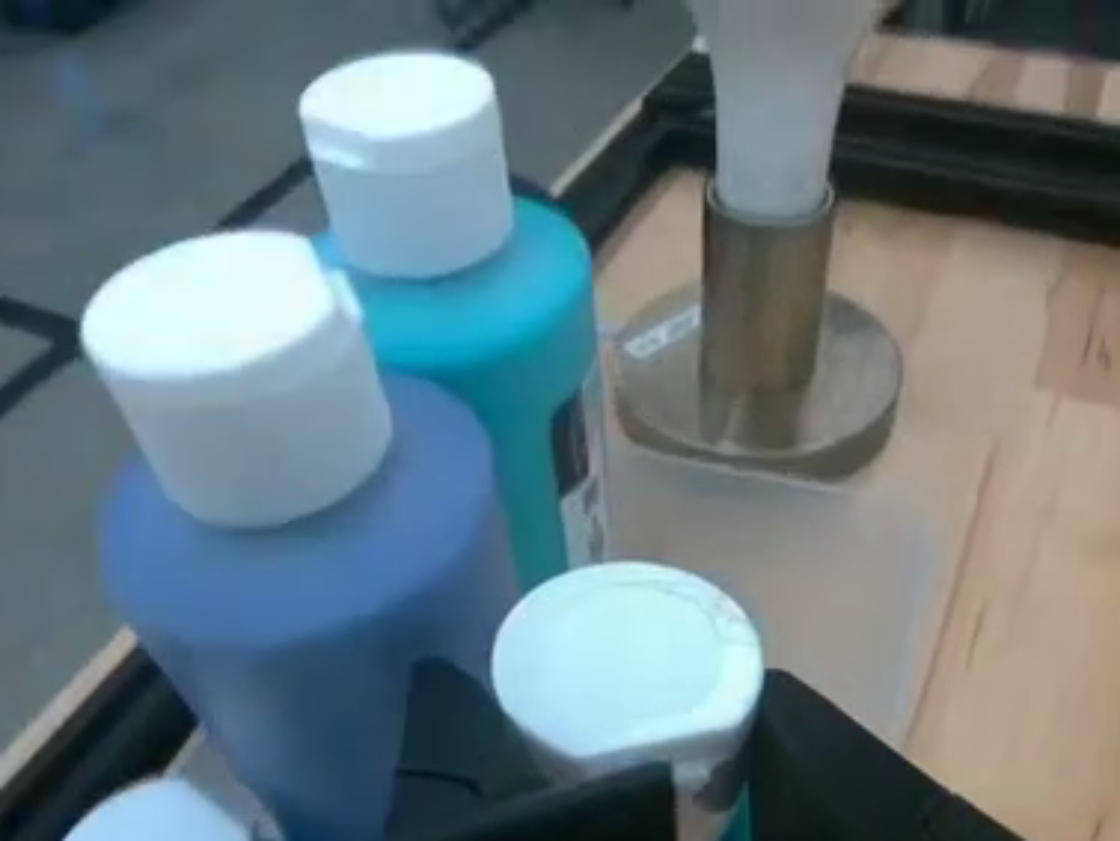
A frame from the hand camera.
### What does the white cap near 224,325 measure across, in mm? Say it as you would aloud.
Twenty-six millimetres.

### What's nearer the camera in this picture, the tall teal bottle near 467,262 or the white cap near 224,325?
The white cap.

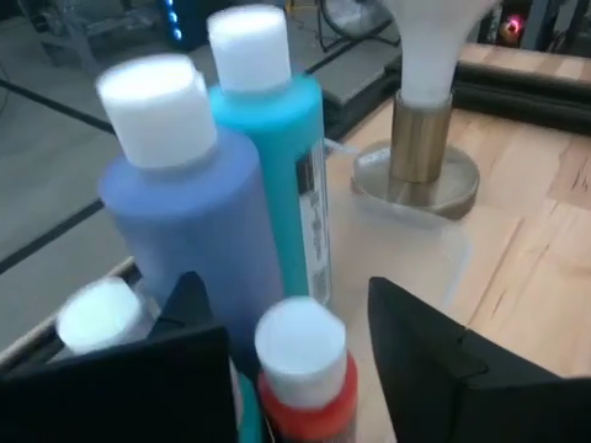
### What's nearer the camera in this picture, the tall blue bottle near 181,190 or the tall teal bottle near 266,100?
The tall blue bottle.

